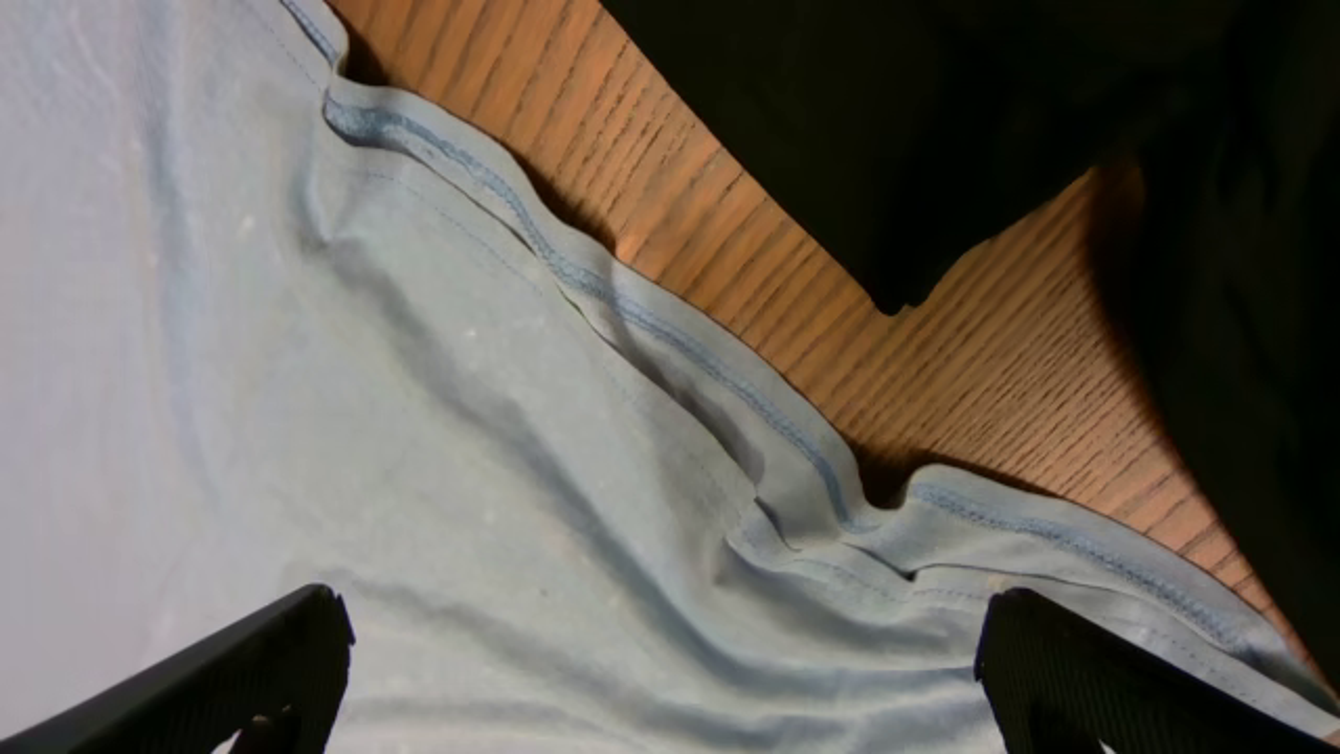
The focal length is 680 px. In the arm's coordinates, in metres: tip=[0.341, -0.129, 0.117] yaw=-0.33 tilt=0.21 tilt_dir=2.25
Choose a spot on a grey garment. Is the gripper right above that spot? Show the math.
Grey garment: pixel (356, 388)
Spot straight below the gripper: (735, 364)
Error right in the picture ≈ -0.133 m
Error up in the picture ≈ -0.017 m
Picture right, in the arm's axes = (cos(yaw), sin(yaw)) = (cos(-0.33), sin(-0.33)) = (0.946, -0.324)
Picture up, in the arm's axes = (-sin(yaw), cos(yaw)) = (0.324, 0.946)
Move = error right × picture right + error up × picture up = -0.133 × (0.946, -0.324) + (-0.017) × (0.324, 0.946) = (-0.131, 0.027) m
Target = tip + move = (0.341, -0.129) + (-0.131, 0.027) = (0.210, -0.102) m
Length of the move = √((-0.131)² + 0.027²) = 0.134 m
Lined up (within 0.02 m)? 0.134 ≥ 0.02, so no
